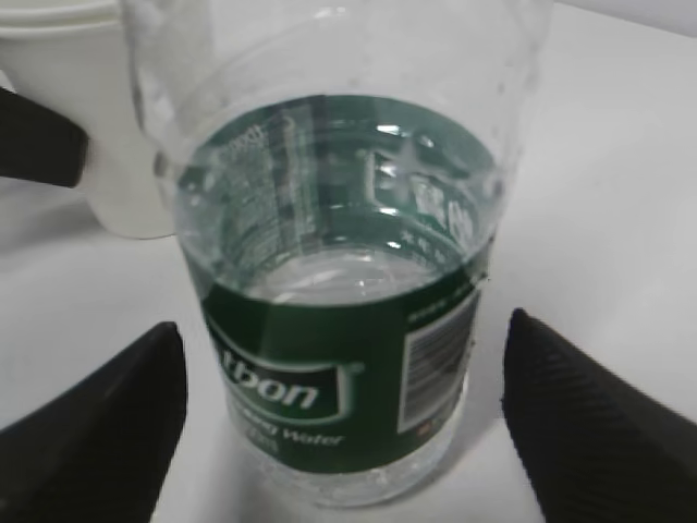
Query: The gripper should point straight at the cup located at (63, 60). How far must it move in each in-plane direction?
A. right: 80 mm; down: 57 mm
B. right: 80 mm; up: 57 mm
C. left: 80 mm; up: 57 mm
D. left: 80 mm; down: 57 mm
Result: C. left: 80 mm; up: 57 mm
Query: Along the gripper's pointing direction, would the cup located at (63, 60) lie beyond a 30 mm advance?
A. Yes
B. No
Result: A. Yes
